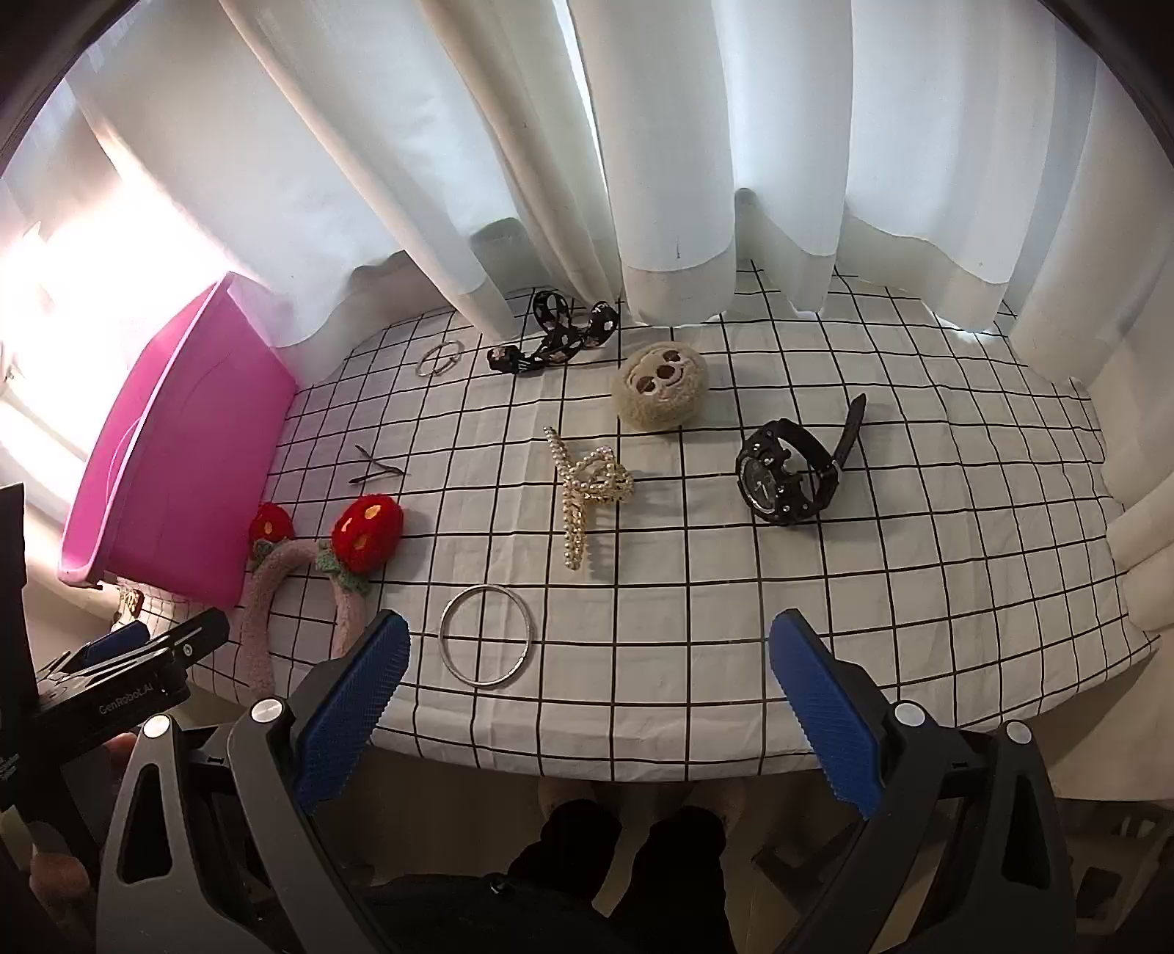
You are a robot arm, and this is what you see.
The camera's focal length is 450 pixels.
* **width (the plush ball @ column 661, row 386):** 0.07 m
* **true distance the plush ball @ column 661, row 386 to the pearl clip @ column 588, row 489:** 0.09 m
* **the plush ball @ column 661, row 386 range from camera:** 0.31 m
